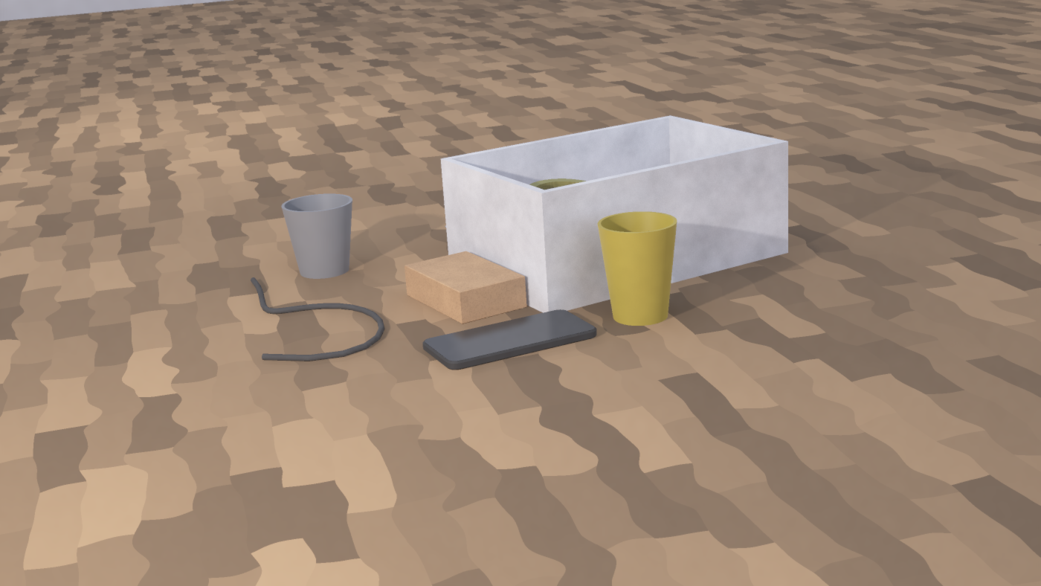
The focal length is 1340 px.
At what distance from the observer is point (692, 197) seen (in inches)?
52.53

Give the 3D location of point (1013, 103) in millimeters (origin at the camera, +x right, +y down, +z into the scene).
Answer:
(763, -293, 2077)

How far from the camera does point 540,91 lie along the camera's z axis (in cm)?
243.9

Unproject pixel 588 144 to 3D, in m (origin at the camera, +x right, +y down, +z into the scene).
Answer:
(0.075, -0.164, 1.487)

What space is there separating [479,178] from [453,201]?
70 millimetres

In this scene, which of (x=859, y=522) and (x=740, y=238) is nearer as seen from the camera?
(x=859, y=522)

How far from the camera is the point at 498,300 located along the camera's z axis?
1.284 meters

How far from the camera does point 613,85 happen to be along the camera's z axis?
96.51 inches

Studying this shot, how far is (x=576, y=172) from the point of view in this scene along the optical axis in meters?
1.488

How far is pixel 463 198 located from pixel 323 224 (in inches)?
6.00

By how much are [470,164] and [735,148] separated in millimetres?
286

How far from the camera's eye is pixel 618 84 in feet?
8.056

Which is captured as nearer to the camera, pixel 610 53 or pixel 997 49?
pixel 997 49

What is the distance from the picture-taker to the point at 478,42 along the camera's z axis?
310.4 cm

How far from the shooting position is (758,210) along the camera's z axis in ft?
4.541

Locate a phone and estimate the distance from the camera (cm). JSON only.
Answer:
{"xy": [508, 339], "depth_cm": 119.9}

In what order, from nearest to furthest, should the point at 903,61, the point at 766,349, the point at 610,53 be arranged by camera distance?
the point at 766,349 → the point at 903,61 → the point at 610,53

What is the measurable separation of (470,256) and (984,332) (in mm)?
501
